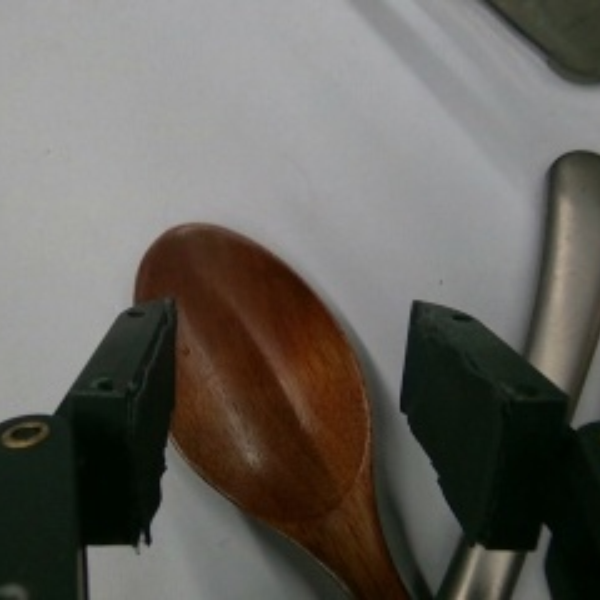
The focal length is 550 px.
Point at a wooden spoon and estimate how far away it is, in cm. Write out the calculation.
Position in the image: (271, 406)
Opposite edges: (176, 442), (362, 393)
Span in pixels = √((362 - 176)² + (442 - 393)²) = 192 px
True span ≈ 3.5 cm
Distance from the camera = focal length × true span / span in pixels = 550 × 3.5 / 192 = 10.0 cm
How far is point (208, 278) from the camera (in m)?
0.115
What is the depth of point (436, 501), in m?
0.108
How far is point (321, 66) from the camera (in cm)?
15.5
